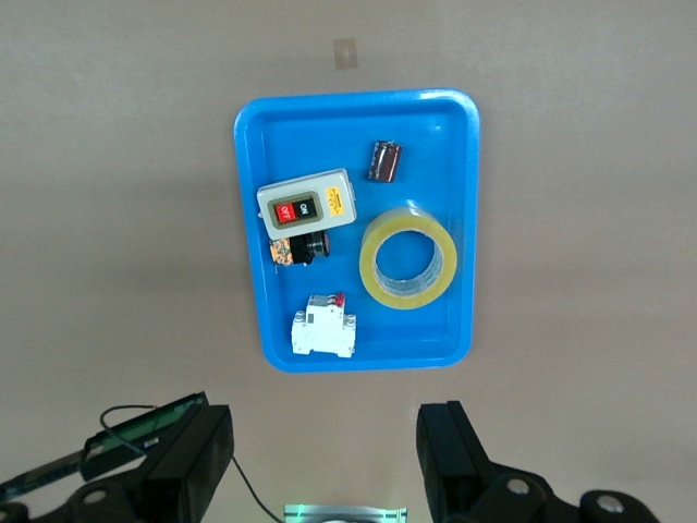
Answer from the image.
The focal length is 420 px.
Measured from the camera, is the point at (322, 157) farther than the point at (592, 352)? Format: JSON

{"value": false}

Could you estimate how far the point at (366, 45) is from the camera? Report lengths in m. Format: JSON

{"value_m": 0.445}

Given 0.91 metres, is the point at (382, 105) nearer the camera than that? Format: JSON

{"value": true}

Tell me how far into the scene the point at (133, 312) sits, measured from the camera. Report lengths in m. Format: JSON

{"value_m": 0.549}

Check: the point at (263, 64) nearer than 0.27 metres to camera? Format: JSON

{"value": false}

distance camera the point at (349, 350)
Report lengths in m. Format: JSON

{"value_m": 0.522}

